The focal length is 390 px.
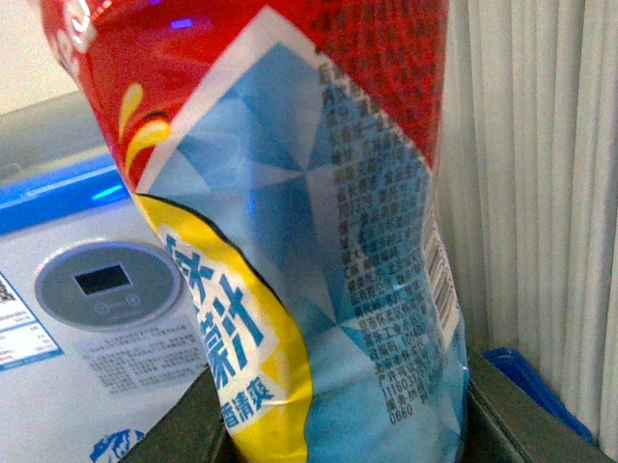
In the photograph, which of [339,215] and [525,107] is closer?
[339,215]

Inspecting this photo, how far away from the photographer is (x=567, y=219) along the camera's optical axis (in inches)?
17.34

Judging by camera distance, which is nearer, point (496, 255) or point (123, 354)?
point (123, 354)

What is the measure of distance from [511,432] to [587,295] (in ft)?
1.557

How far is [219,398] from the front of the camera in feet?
0.217

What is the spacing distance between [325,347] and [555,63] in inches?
17.80

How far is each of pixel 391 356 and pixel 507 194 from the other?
55.7 centimetres

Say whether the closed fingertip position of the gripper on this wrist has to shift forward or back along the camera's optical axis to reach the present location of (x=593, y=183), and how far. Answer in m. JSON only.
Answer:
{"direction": "forward", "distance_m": 0.290}

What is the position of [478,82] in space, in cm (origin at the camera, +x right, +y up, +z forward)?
(23.2, 21.1, 52.3)

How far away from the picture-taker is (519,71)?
44.2 centimetres

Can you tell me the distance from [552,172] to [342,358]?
1.560ft

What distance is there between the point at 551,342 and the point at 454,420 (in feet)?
1.951

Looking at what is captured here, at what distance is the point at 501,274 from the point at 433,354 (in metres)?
0.642

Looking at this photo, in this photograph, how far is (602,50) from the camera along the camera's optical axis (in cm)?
33.5

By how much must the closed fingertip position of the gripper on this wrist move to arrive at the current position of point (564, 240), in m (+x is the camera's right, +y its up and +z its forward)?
(0.297, 0.017, 0.355)

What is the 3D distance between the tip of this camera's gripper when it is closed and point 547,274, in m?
0.511

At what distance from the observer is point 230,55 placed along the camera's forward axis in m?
0.052

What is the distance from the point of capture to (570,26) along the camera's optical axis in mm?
356

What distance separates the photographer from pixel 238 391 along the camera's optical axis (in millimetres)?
62

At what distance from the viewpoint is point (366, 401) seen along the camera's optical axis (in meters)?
0.061

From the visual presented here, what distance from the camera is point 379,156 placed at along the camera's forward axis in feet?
0.198

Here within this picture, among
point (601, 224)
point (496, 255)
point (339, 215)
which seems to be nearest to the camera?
point (339, 215)

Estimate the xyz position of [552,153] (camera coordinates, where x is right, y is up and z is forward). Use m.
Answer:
(0.274, 0.093, 0.429)

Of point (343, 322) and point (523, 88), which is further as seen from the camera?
point (523, 88)

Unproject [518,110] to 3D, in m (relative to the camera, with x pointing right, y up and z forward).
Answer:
(0.255, 0.154, 0.465)

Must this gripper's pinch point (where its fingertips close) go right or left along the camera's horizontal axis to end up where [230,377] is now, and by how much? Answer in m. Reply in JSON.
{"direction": "left", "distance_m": 0.021}

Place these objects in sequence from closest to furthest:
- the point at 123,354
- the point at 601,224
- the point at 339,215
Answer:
the point at 339,215 → the point at 123,354 → the point at 601,224
